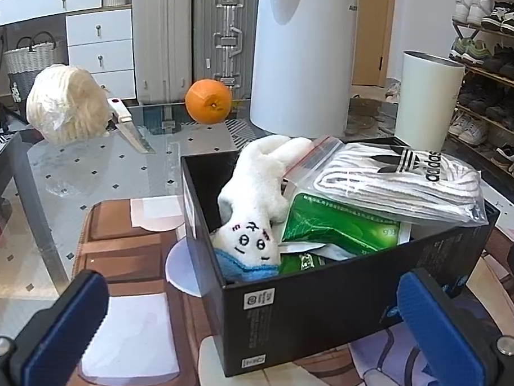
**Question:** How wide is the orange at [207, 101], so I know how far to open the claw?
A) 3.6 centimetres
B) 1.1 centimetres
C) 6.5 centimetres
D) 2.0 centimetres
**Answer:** C)

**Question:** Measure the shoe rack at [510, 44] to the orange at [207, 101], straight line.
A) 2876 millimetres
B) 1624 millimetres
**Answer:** B)

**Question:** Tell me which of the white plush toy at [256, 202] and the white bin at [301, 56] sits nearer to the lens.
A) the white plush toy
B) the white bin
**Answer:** A)

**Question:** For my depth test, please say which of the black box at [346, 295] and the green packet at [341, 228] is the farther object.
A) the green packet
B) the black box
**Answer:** A)

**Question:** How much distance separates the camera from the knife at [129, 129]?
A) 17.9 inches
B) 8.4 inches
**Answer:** A)

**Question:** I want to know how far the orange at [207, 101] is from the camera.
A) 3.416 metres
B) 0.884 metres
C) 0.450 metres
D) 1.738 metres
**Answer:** C)

